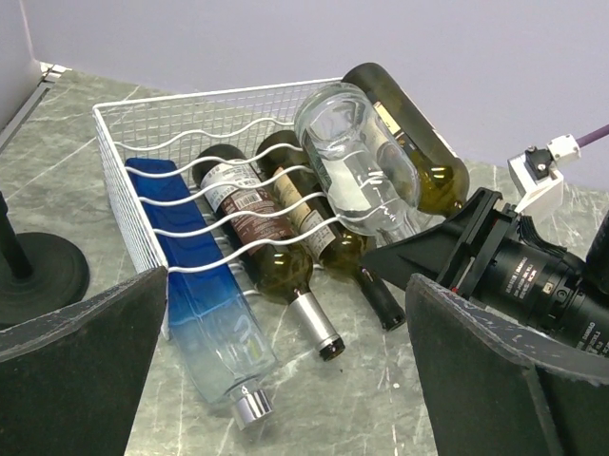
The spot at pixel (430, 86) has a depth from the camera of 67.3 centimeters.
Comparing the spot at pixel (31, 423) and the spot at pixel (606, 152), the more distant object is the spot at pixel (606, 152).
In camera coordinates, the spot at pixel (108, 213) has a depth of 50.7 centimeters.
